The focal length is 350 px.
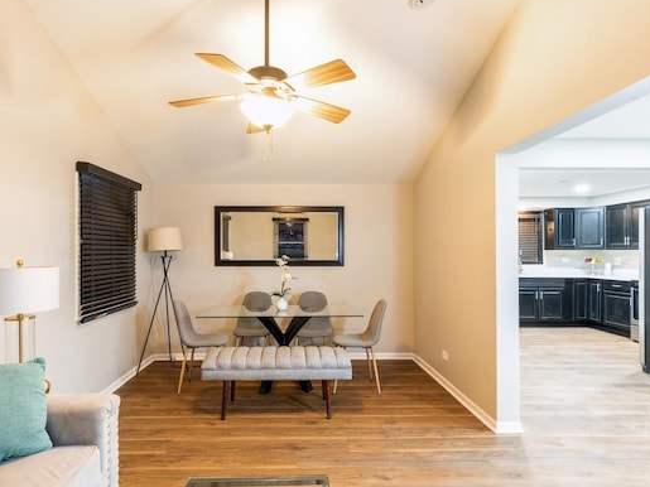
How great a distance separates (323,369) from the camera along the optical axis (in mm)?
2810

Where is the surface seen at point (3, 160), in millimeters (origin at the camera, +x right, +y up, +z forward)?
(-1976, 507, 2006)

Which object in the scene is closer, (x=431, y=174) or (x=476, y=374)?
(x=476, y=374)

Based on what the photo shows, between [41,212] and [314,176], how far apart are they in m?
2.80

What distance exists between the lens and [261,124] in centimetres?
200

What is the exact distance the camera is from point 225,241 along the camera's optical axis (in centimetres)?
439

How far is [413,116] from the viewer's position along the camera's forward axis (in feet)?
11.2

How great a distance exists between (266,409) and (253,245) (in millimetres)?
2090

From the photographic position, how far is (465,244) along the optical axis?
3.16m

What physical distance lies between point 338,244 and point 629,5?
322 centimetres

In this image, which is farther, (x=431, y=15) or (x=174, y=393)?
(x=174, y=393)

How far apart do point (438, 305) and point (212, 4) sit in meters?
3.30

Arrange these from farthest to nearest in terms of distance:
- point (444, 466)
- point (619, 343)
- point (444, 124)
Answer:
point (619, 343), point (444, 124), point (444, 466)

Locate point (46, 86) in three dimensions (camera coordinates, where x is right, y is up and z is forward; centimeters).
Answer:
(-199, 112, 236)

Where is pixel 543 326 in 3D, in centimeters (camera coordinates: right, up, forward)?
(381, -146, 635)

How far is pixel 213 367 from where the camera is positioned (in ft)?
8.97

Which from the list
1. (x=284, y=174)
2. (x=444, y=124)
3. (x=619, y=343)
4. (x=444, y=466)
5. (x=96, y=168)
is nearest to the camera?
(x=444, y=466)

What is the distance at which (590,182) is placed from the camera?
5434mm

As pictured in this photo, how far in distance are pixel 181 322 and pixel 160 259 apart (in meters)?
1.30

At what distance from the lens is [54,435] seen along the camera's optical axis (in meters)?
1.53

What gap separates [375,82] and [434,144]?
1.16 m

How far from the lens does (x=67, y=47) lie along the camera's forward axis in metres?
2.49

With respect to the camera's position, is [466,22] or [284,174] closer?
[466,22]
